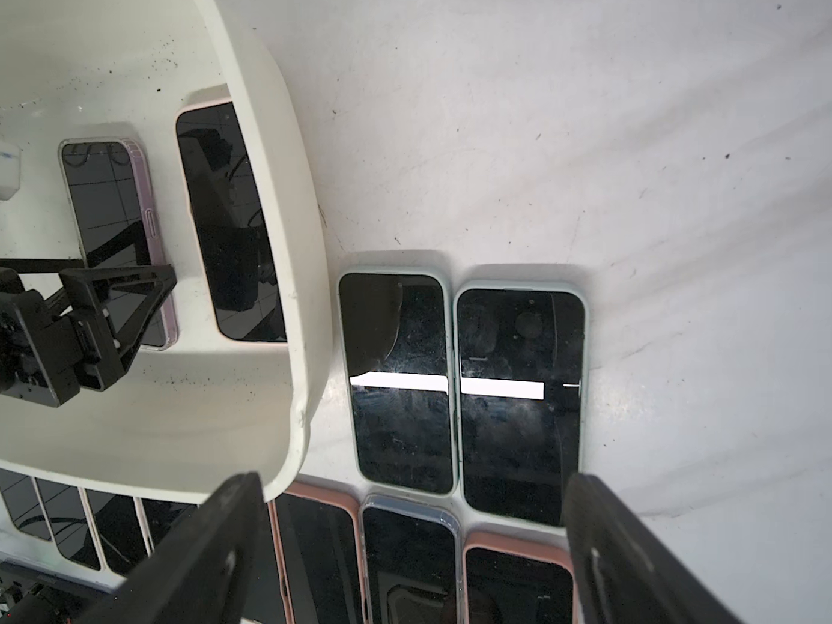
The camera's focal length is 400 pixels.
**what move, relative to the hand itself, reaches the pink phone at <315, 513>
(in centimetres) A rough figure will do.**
left: 8, then down: 21, then forward: 13

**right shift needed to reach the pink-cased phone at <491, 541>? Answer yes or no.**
yes

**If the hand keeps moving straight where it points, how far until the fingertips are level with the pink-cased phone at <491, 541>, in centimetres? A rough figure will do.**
10

